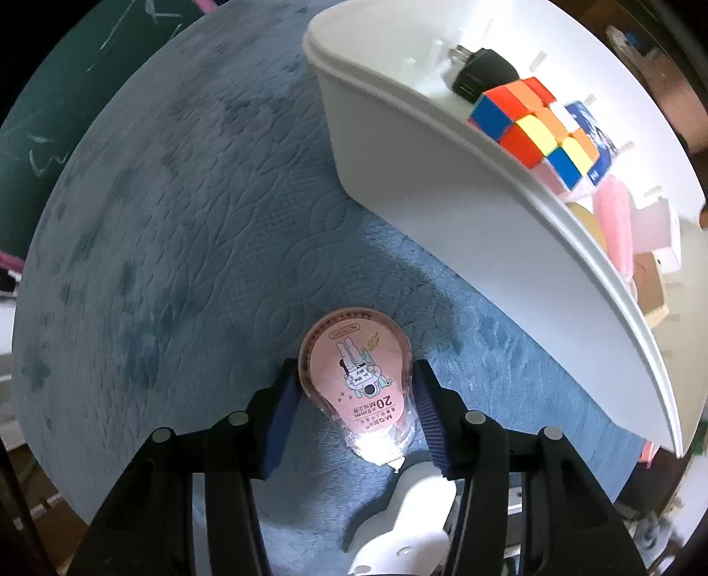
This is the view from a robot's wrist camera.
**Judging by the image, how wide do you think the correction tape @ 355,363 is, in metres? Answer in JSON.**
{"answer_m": 0.040}

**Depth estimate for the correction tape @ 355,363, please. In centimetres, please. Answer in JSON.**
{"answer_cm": 9.8}

